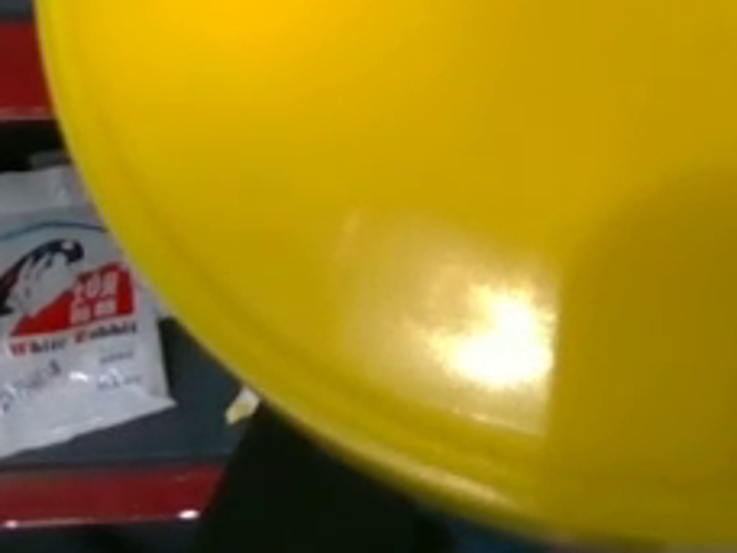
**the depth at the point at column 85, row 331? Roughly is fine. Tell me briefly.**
I'd say 80 centimeters.

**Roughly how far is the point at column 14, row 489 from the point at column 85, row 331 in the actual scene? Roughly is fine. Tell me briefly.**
~12 centimeters

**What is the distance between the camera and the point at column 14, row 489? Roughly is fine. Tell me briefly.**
It's roughly 80 centimeters from the lens.

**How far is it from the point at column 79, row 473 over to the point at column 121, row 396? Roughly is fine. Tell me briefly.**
About 6 centimeters apart.

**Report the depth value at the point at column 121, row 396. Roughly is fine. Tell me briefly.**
Roughly 79 centimeters from the viewpoint.

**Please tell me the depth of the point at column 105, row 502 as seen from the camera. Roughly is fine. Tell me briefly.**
80 centimeters or so.

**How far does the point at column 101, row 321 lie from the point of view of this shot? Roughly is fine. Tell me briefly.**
Maybe 80 centimeters.

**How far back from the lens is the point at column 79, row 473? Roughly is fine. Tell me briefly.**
About 79 centimeters.

